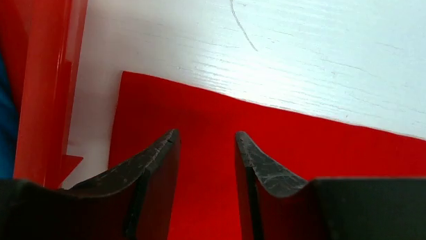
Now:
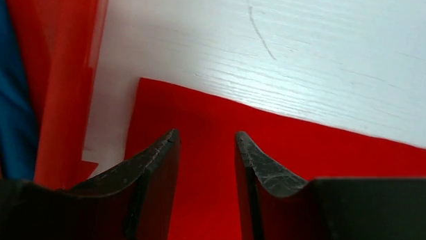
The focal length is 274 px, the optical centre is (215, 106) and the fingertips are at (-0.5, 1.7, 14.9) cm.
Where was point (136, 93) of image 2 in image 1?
[119, 87]
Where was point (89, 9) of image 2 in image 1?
[64, 1]
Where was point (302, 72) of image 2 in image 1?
[284, 63]
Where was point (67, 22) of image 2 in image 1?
[44, 16]
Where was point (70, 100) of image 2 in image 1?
[49, 94]
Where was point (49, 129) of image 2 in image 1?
[29, 123]
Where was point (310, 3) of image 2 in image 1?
out of view
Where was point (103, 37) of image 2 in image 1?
[84, 32]
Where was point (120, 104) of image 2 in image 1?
[103, 98]
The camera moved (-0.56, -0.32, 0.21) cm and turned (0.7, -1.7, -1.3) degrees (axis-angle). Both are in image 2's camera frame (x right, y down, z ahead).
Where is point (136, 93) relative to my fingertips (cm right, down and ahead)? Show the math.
In image 1: (119, 87)
Lens distortion: small
Corrected for the turn = (119, 87) rotated by (-0.7, 1.7, 1.3) degrees = (129, 88)
Parallax in x = 129 − 136 = -7 px, too small to triangulate
Estimated depth ≈ 18.1 cm
Right of the camera = (x − centre x) × depth / focal length = (136 − 215) × 18.1 / 274 = -5.2 cm
Down from the camera = (y − centre y) × depth / focal length = (93 − 106) × 18.1 / 274 = -0.9 cm
From the fingertips = (right, down, depth) − fingertips = (-5.2, -0.9, 18.1) − (-0.5, 1.7, 14.9) = (-4.7, -2.6, 3.2) cm
If I closed now, would that point be between the fingertips? no
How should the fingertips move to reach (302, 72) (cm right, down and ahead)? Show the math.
In image 1: (284, 63)
Lens distortion: small
Corrected for the turn = (284, 63) rotated by (-0.7, 1.7, 1.3) degrees = (294, 68)
Parallax in x = 294 − 302 = -8 px, too small to triangulate
Estimated depth ≈ 19.2 cm
Right of the camera = (x − centre x) × depth / focal length = (302 − 215) × 19.2 / 274 = 6.1 cm
Down from the camera = (y − centre y) × depth / focal length = (72 − 106) × 19.2 / 274 = -2.4 cm
From the fingertips = (right, down, depth) − fingertips = (6.1, -2.4, 19.2) − (-0.5, 1.7, 14.9) = (6.6, -4.1, 4.3) cm
If I closed now, would that point be between the fingertips? no
